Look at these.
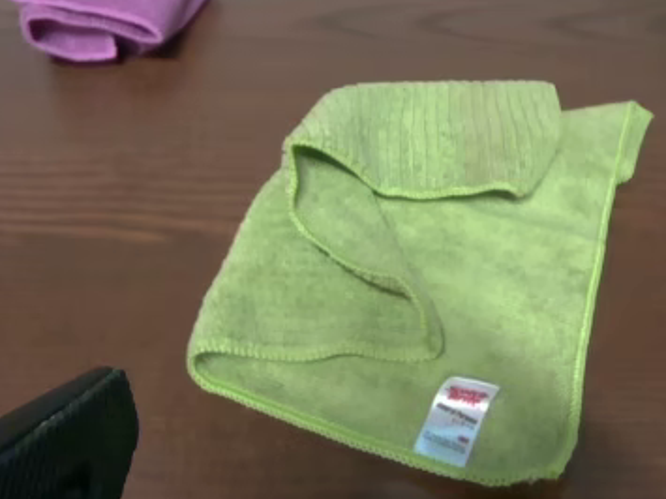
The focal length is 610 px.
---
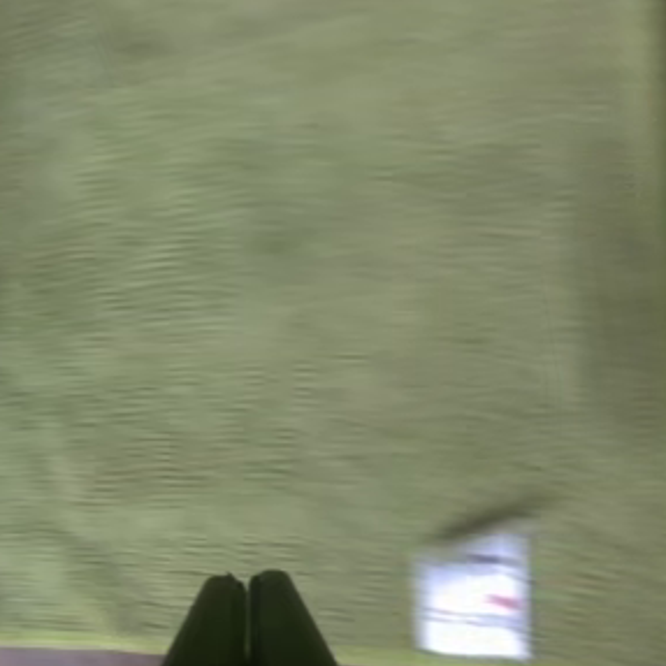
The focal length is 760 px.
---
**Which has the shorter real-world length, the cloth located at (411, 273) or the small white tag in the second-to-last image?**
the small white tag

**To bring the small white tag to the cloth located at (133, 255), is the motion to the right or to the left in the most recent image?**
left

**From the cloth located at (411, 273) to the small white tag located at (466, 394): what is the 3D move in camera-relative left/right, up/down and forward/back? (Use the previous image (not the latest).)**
right by 23 millimeters, then down by 44 millimeters, then back by 46 millimeters

